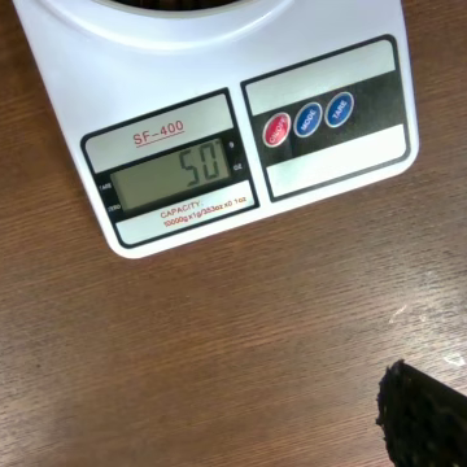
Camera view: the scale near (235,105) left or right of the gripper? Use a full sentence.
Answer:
Measured against the claw, the scale near (235,105) lies right.
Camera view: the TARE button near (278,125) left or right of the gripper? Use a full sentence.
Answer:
Measured against the claw, the TARE button near (278,125) lies right.
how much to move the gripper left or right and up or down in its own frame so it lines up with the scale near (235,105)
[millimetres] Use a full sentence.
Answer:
In the tool frame, pointing the fingers straight at the scale near (235,105) calls for a shift of 20 millimetres to the right and 42 millimetres up.
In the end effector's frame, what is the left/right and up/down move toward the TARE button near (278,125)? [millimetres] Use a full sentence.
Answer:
In the gripper frame, pointing the fingers straight at the TARE button near (278,125) calls for a shift of 39 millimetres to the right and 33 millimetres up.
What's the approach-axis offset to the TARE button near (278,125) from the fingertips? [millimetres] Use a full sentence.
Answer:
Depth-wise, along the approach, the TARE button near (278,125) lies in front of the fingers by 118 millimetres.
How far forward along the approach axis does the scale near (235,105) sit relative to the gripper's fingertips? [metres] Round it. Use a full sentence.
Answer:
The fingertips would come level with the scale near (235,105) after a forward move of 0.12 metres.
